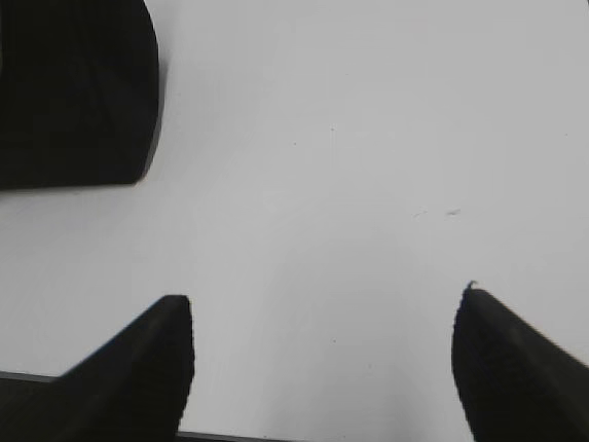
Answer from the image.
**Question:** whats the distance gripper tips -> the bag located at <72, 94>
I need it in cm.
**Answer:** 27.6

